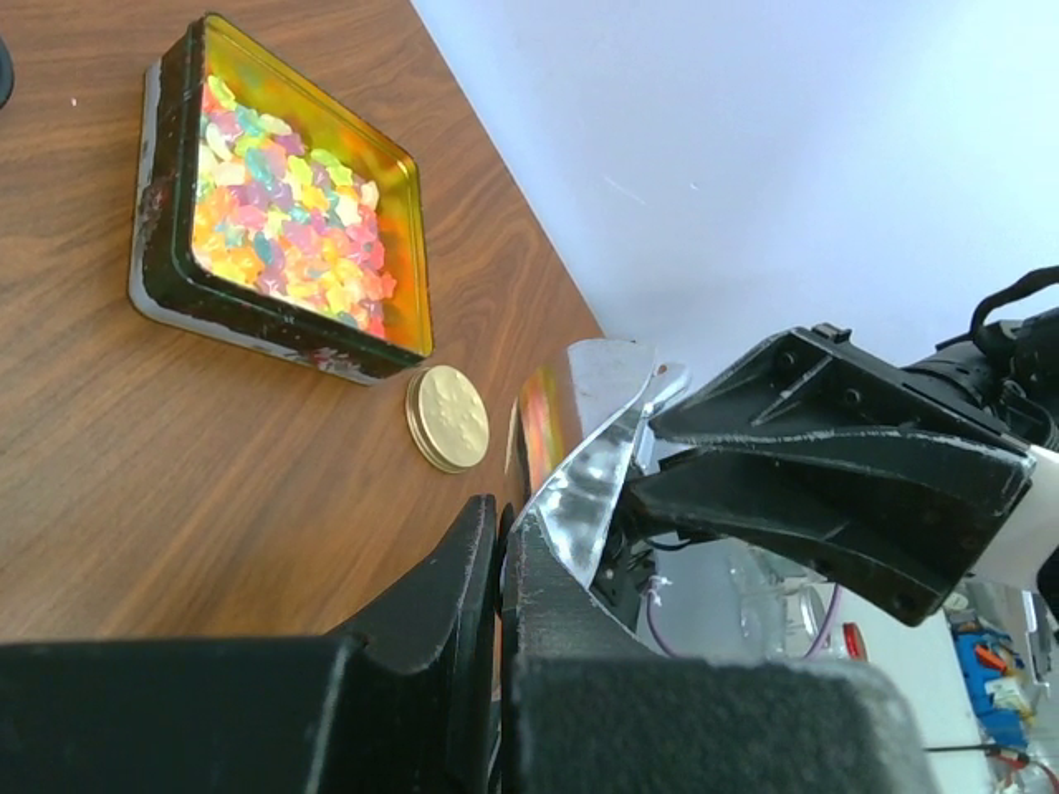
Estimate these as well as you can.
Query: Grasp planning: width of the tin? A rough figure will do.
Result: Roughly 19 centimeters
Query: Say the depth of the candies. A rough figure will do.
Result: Roughly 42 centimeters
